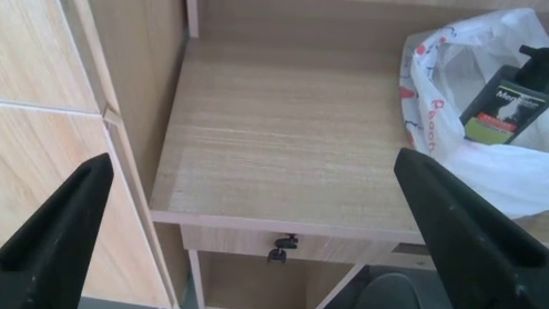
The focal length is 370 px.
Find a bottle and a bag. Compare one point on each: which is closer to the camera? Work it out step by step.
Bottle: at (515, 98), depth ≈ 43.0 cm
Bag: at (518, 172), depth ≈ 38.1 cm
Compare the depths: 38.1 < 43.0
Answer: bag
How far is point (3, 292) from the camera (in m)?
0.075
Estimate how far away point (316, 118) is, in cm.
51.5
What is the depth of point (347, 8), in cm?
67.0
